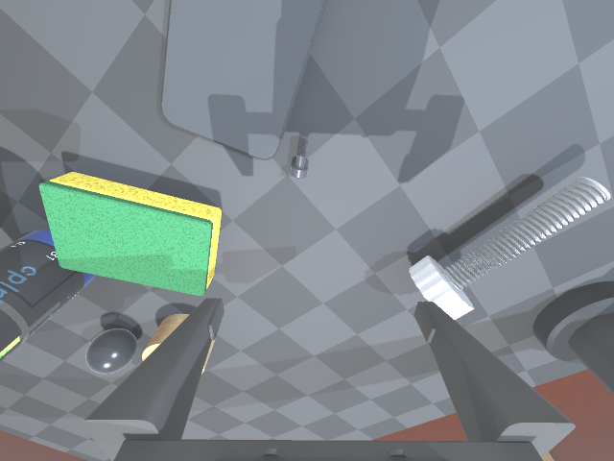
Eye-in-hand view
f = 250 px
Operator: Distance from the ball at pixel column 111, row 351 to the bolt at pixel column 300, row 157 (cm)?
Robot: 24.3
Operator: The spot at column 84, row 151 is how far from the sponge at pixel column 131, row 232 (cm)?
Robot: 6.3
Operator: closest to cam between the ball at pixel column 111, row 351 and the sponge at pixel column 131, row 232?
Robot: sponge
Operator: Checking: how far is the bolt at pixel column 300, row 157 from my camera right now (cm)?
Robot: 16.3
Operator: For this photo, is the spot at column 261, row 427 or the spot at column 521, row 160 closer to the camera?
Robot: spot at column 521, row 160
